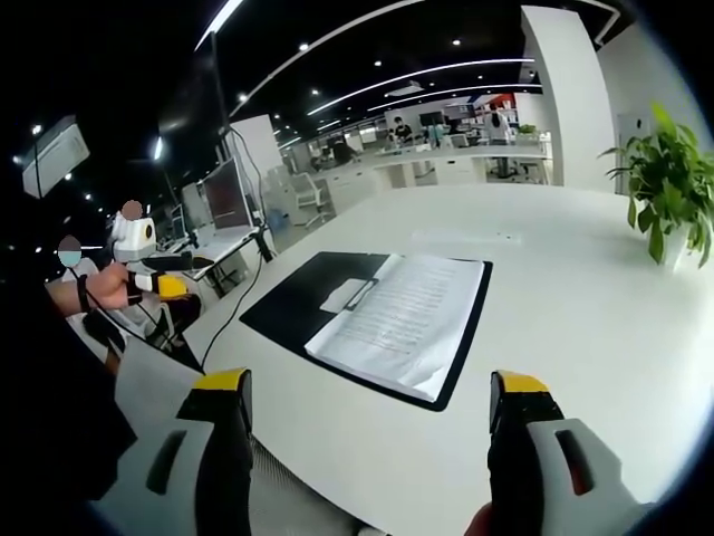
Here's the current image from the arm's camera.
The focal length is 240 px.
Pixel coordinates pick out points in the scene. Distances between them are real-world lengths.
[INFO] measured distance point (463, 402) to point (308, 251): 63.5 cm
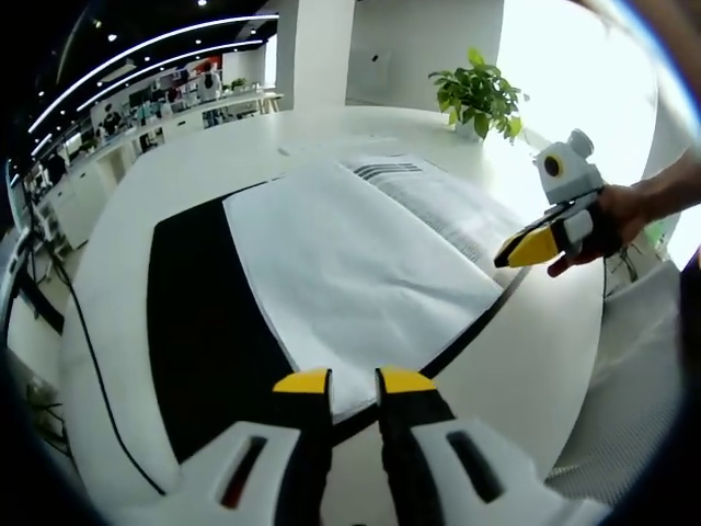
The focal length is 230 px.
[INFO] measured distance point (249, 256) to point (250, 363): 10.4 cm
